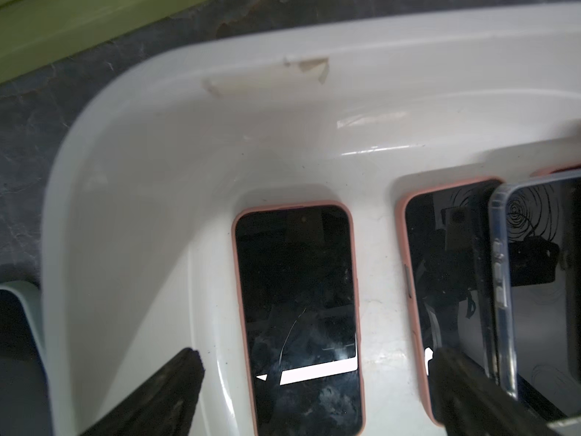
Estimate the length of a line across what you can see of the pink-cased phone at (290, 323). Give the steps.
Real size ≈ 7.3 cm
Opposite edges: (242, 328), (358, 317)
Size in pixels = √((358 − 242)² + (328 − 317)²) = 117 px
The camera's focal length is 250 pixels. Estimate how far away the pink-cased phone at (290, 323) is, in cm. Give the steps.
Depth = focal length × real size ÷ size in pixels = 250 × 7.3 ÷ 117 = 15.6 cm
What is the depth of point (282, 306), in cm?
15.5
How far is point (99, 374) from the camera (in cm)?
9.1
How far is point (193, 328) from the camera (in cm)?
15.5
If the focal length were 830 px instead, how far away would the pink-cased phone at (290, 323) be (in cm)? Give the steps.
Depth = focal length × real size ÷ size in pixels = 830 × 7.3 ÷ 117 = 51.8 cm
